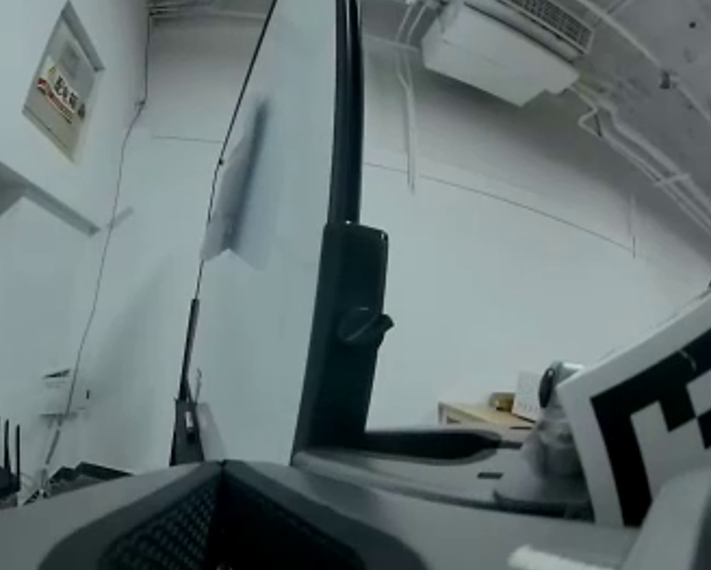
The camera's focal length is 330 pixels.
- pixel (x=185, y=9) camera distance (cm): 163
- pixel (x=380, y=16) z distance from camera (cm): 223
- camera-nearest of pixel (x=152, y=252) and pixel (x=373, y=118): pixel (x=152, y=252)
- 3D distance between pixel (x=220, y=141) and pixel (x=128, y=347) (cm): 136
